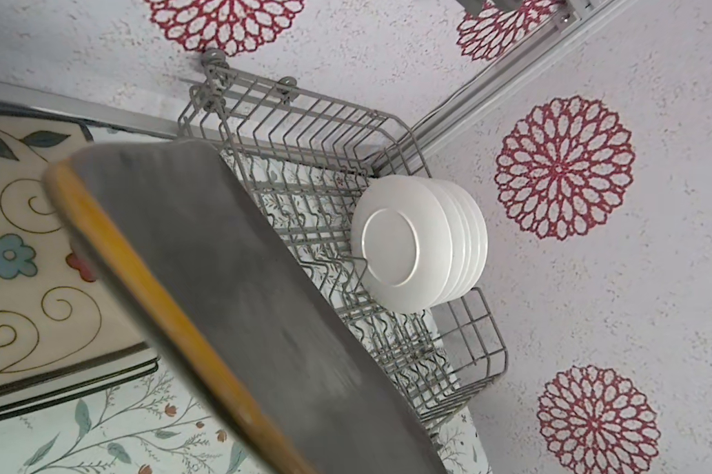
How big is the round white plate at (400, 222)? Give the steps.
Real size ~ 17.3 cm
Opposite edges: (402, 176), (402, 311)
Size in pixels = 311 - 176 = 135 px
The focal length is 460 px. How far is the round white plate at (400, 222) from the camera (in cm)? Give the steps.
Distance from the camera = focal length * real size / size in pixels = 460 * 17.3 / 135 = 58.9 cm
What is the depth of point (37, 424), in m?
0.356
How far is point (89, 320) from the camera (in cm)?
37.8
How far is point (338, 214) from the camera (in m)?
0.729
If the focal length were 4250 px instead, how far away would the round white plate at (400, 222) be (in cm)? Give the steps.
Distance from the camera = focal length * real size / size in pixels = 4250 * 17.3 / 135 = 544.6 cm
